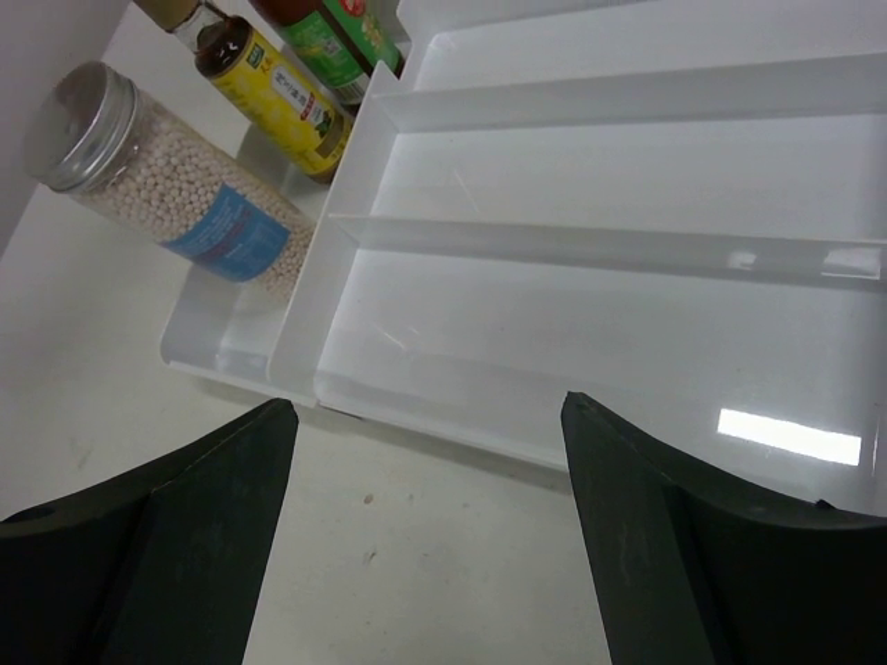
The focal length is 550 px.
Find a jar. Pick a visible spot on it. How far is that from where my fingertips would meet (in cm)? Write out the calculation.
Where the fingertips would meet: pixel (427, 407), depth ≈ 14.9 cm
Jar: pixel (103, 144), depth ≈ 21.9 cm
Forward = object depth - fingertip depth = 21.9 - 14.9 = 7.0 cm
Right of the fingertips ≈ -13.4 cm
Down from the fingertips ≈ -9.8 cm
Straight-line distance = sqrt(forward^2 + right^2 + down^2) = sqrt(7.0^2 + (-13.4)^2 + (-9.8)^2) = 18.0 cm
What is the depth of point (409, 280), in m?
0.31
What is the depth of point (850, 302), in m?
0.21
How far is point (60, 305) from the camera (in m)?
0.48
